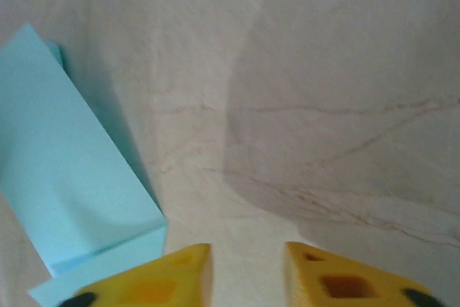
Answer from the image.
For alignment with the paper @ (79, 201), is a left correction of the hand required? Write 1 for yes and 0 for no.
1
Ignoring left-right and up-down, how far ahead of the fingers along the approach axis is the paper @ (79, 201)?
5.3 centimetres
